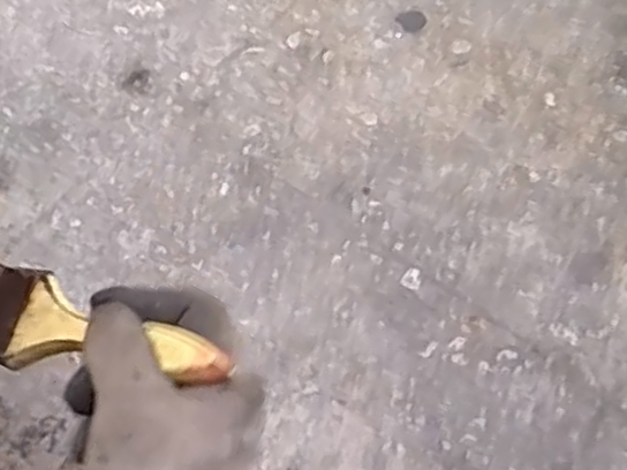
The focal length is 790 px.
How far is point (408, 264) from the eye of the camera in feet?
2.258

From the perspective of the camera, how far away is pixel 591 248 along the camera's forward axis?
0.705m

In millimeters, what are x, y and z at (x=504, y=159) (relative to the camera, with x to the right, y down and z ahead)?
(177, -70, 745)

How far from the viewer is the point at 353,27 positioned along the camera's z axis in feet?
2.648

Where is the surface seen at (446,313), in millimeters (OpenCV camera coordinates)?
(112, 66, 667)

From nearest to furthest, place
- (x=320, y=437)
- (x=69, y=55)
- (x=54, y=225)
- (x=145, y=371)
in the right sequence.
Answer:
1. (x=145, y=371)
2. (x=320, y=437)
3. (x=54, y=225)
4. (x=69, y=55)

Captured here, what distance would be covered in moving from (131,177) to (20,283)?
1.108ft

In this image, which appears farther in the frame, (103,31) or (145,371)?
(103,31)

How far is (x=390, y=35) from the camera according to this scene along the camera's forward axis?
80.6 centimetres

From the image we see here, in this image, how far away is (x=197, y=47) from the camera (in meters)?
0.788

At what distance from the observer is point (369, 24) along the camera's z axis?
0.810m

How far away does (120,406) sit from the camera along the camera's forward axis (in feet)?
0.973

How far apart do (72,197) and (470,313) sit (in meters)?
0.364

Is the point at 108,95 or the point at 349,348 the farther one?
the point at 108,95

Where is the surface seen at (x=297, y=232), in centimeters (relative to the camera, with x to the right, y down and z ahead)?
(-1.4, -0.2, 69.8)

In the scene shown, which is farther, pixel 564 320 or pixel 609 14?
pixel 609 14

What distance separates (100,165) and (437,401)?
1.195 ft

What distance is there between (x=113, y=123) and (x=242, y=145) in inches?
4.90

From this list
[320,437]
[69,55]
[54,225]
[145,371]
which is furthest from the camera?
[69,55]

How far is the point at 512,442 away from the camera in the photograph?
623 millimetres

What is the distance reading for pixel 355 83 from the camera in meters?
0.772

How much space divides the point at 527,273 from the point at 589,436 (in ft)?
0.468

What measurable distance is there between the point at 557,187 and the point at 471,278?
0.129 metres
